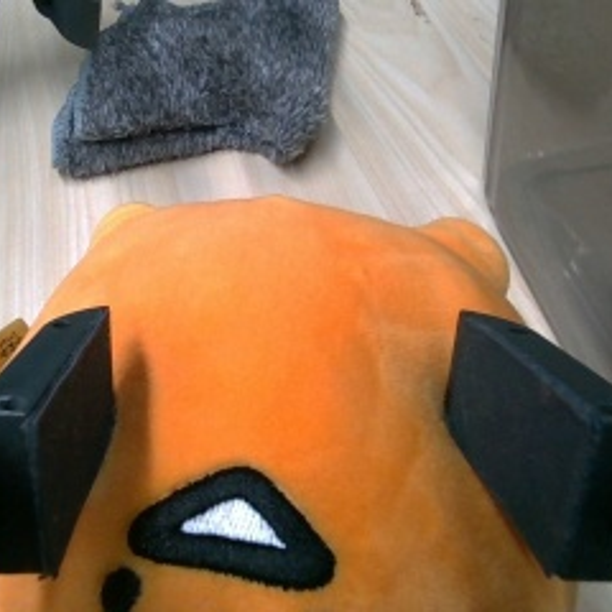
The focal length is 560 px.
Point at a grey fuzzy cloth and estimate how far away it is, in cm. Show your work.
Location: (205, 75)
Endpoints: (75, 87), (327, 87)
Size in pixels = 327 - 75 = 252 px
Real size ~ 12.0 cm
Depth = focal length * real size / size in pixels = 560 * 12.0 / 252 = 26.7 cm
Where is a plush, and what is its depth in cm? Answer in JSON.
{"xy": [289, 495], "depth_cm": 8.4}
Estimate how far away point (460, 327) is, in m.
0.093
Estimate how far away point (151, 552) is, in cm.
8.2
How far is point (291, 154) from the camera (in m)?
0.242
